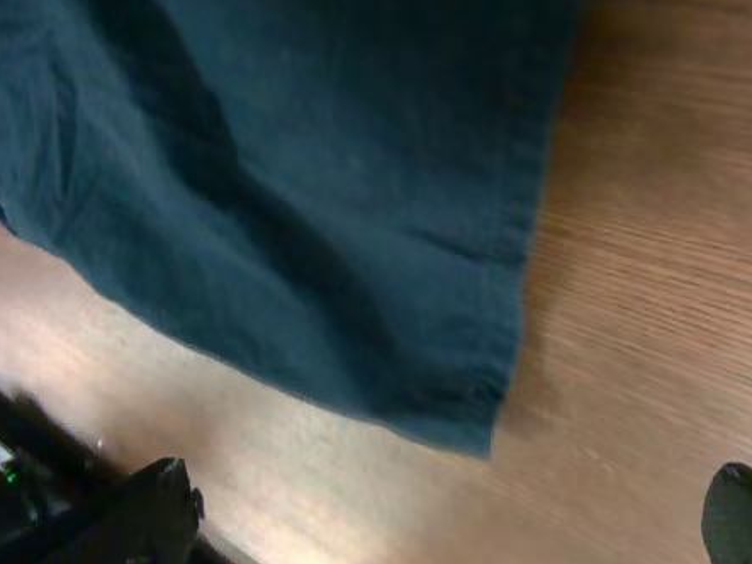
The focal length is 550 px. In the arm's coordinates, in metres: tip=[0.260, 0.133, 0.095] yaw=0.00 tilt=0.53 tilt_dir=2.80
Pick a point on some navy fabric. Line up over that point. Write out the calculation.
Navy fabric: pixel (260, 143)
Going straight down, the gripper lands at: (600, 328)
Offset right in the image ≈ -0.123 m
Offset up in the image ≈ 0.057 m
Image right, in the arm's axes = (cos(yaw), sin(yaw)) = (cos(0.00), sin(0.00)) = (1.000, 0.000)
Image up, in the arm's axes = (-sin(yaw), cos(yaw)) = (0.000, 1.000)
Move = offset right × image right + offset up × image up = -0.123 × (1.000, 0.000) + 0.057 × (0.000, 1.000) = (-0.123, 0.057) m
New position = tip + move = (0.260, 0.133) + (-0.123, 0.057) = (0.137, 0.190) m
Distance to move = √((-0.123)² + 0.057²) = 0.136 m
Already lined up (within 0.02 m)? 0.136 ≥ 0.02, so no
